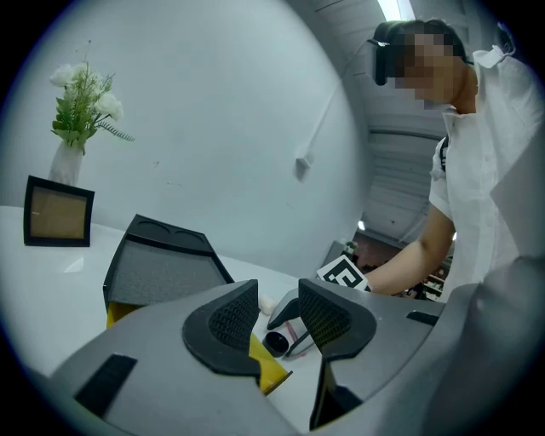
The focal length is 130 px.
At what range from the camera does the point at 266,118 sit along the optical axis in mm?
444

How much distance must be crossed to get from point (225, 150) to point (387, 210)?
13.627 feet

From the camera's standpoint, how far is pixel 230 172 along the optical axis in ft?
1.417

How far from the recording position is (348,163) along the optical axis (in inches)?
41.45

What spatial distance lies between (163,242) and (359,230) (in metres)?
5.768

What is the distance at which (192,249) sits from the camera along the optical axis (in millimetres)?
263

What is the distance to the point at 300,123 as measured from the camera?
559 millimetres

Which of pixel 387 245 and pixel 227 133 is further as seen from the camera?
pixel 387 245

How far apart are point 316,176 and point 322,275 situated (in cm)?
68.9

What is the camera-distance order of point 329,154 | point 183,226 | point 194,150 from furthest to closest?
1. point 329,154
2. point 183,226
3. point 194,150

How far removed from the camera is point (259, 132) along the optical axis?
44.8cm

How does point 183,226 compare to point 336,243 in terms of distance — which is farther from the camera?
point 336,243

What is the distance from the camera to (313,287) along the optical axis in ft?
0.281

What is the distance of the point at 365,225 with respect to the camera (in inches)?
174.93

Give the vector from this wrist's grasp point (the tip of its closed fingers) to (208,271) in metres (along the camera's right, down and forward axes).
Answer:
(-0.148, 0.059, 0.130)

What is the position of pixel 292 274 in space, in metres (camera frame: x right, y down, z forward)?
(0.133, 0.447, 0.954)

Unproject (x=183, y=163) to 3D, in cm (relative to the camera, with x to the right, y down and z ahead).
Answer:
(-27.8, -16.3, 32.4)

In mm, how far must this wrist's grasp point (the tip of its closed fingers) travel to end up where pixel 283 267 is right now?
782

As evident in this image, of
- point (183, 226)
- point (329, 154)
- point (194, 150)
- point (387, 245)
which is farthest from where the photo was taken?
point (387, 245)

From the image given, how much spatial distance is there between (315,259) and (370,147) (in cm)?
162.9

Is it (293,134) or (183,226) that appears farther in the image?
(293,134)

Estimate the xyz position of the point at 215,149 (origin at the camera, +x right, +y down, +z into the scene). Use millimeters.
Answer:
(-196, -225, 373)

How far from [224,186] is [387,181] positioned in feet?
9.393

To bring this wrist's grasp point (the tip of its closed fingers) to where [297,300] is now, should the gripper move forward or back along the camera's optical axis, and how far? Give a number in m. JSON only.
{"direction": "forward", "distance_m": 0.119}

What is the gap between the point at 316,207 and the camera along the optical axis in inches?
34.51

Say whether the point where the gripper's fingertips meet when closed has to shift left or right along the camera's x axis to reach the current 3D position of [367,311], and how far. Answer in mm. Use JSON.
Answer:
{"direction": "right", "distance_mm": 36}

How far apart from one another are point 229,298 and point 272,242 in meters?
0.614
